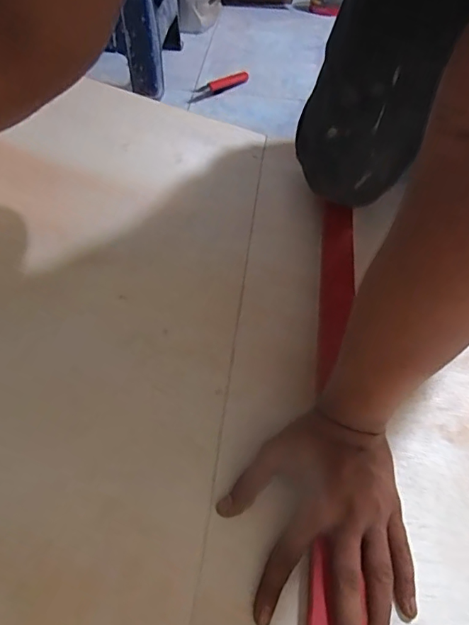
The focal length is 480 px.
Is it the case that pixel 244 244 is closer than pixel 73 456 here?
No

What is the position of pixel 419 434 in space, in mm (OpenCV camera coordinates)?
(181, 119, 468)

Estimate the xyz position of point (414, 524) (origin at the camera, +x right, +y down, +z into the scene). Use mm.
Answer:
(154, 182, 411)

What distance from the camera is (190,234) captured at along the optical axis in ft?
2.08

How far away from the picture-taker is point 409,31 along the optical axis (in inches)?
20.45

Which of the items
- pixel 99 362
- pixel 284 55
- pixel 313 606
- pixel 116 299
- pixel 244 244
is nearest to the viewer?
pixel 313 606

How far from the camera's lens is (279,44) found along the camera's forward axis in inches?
46.38

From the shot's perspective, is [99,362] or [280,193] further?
[280,193]

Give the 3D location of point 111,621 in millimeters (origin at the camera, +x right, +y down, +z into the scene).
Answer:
(-89, 224, 347)

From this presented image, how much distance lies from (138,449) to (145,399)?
51mm

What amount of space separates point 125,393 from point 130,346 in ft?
0.18

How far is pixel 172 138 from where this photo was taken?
0.77m

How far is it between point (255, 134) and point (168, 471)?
639 millimetres

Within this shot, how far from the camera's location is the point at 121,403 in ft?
1.51

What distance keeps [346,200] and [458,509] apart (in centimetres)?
39.9

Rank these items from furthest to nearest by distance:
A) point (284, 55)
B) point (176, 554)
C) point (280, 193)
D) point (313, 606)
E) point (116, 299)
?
point (284, 55) → point (280, 193) → point (116, 299) → point (176, 554) → point (313, 606)

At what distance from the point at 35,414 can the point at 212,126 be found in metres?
0.60

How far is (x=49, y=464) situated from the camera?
1.341 ft

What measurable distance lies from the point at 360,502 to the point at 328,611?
0.08 m

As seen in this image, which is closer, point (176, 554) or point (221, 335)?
point (176, 554)

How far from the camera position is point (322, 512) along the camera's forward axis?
0.38 m

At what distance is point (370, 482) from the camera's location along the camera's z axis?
1.258 feet

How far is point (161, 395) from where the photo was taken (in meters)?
0.48
